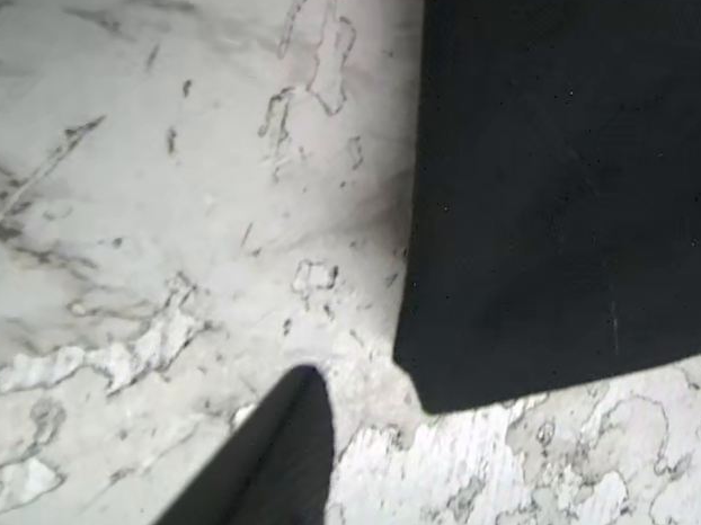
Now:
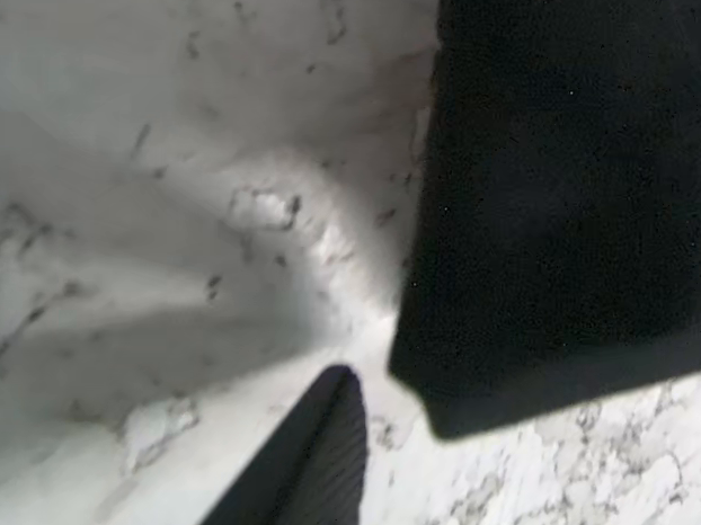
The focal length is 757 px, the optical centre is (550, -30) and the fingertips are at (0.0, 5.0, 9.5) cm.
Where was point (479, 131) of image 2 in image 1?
[446, 217]
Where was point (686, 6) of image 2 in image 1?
[568, 129]
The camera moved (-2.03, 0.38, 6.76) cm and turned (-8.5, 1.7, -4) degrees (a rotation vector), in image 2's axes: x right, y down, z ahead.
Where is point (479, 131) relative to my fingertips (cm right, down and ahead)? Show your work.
Match in image 1: (446, 217)
Lens distortion: small
Corrected for the turn = (446, 217) rotated by (8.5, -1.7, 4) degrees = (414, 90)
Parallax in x = 414 - 479 = -65 px
Pixels from centre = 414 - 550 = -136 px
Depth = (focal length · move right - pixels from centre · move ahead) / parallax = (757 · (-2.03) - (-136) · 6.76) / (-65) = (-1536.71 - (-919.36)) / (-65) = -617.35 / (-65) = 9.5 cm
Right of the camera = (x - centre x) · depth / focal length = (479 - 550) · 9.5 / 757 = -0.9 cm
Down from the camera = (y - centre y) · depth / focal length = (131 - (-30)) · 9.5 / 757 = 2.0 cm
Offset = (right, down, depth) - fingertips = (-0.9, 2.0, 9.5) - (0.0, 5.0, 9.5) = (-0.9, -3.0, 0.0) cm
Would closing now pinch that exact spot? no
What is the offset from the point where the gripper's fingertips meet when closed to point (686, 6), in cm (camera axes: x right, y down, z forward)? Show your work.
Match in image 1: (568, 129)
Lens distortion: small
Corrected for the turn = (568, 129) rotated by (8.5, -1.7, 4) degrees = (538, 15)
Parallax in x = 538 - 686 = -148 px
Pixels from centre = 538 - 550 = -12 px
Depth = (focal length · move right - pixels from centre · move ahead) / parallax = (757 · (-2.03) - (-12) · 6.76) / (-148) = (-1536.71 - (-81.12)) / (-148) = -1455.59 / (-148) = 9.8 cm
Right of the camera = (x - centre x) · depth / focal length = (686 - 550) · 9.8 / 757 = 1.8 cm
Down from the camera = (y - centre y) · depth / focal length = (6 - (-30)) · 9.8 / 757 = 0.5 cm
Offset = (right, down, depth) - fingertips = (1.8, 0.5, 9.8) - (0.0, 5.0, 9.5) = (1.8, -4.5, 0.3) cm
Would closing now pinch that exact spot? no
